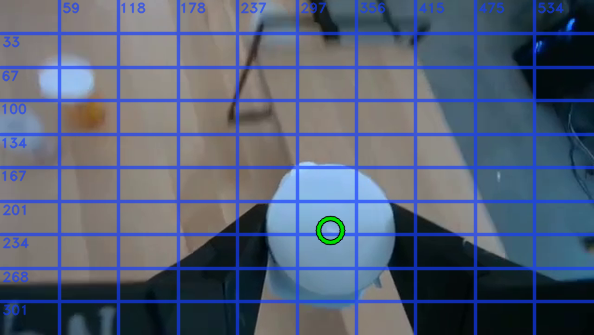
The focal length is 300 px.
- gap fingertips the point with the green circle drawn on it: 2 cm
